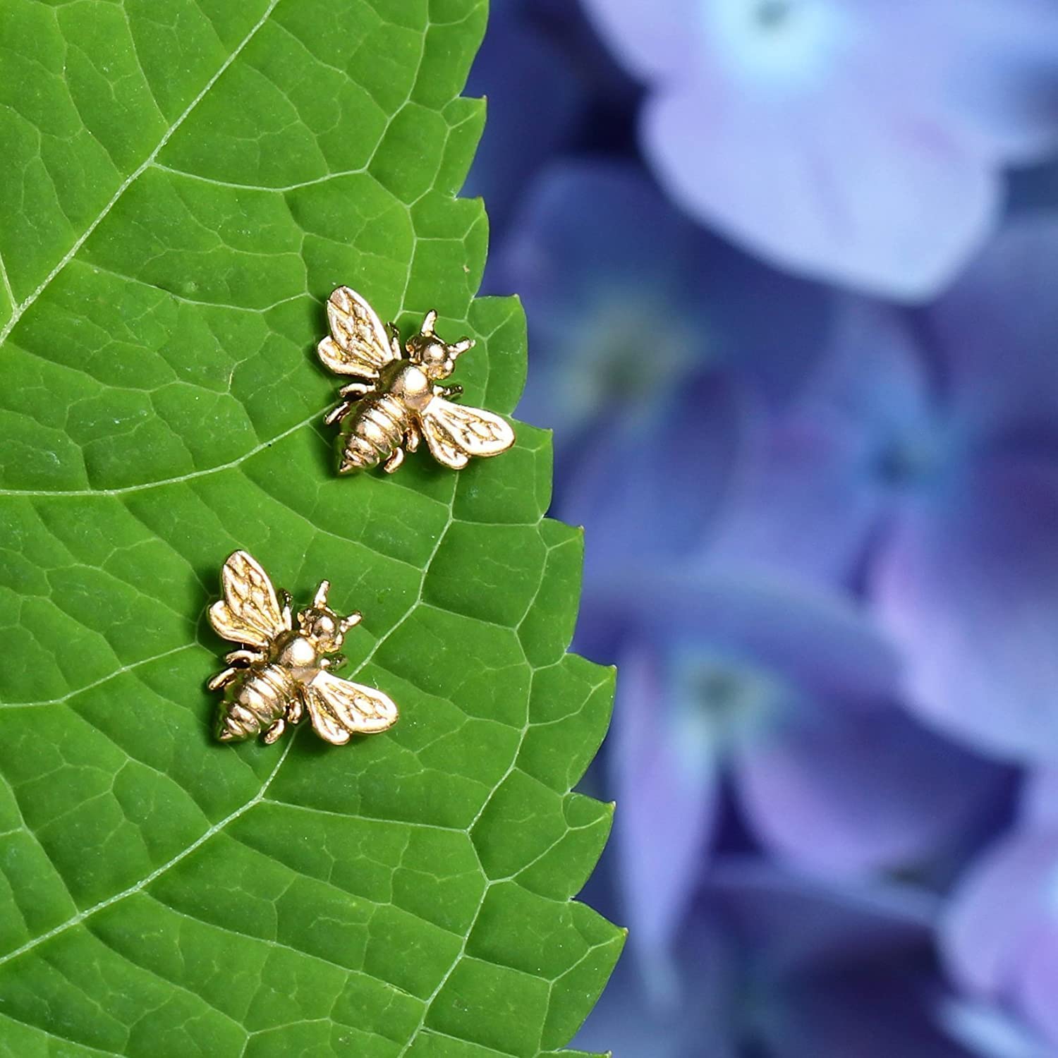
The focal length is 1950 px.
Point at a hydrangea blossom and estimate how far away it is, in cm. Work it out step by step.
Position in the image: (761, 736)
Endpoints: (577, 645), (964, 835)
Span in the image = √((964 - 577)² + (835 - 645)²) = 431 px
Real span ≈ 3.8 cm
Depth = focal length × real span / span in the image = 1950 × 3.8 / 431 = 17.2 cm
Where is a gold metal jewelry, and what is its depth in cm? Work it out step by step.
Position in the image: (287, 664)
Endpoints: (221, 570), (348, 740)
Span in the image = √((348 - 221)² + (740 - 570)²) = 212 px
Real span ≈ 1.0 cm
Depth = focal length × real span / span in the image = 1950 × 1.0 / 212 = 9.2 cm
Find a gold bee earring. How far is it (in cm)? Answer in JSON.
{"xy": [400, 393], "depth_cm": 9.9}
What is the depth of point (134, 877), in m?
0.090
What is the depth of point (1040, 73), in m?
0.158
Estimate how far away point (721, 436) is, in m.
0.161
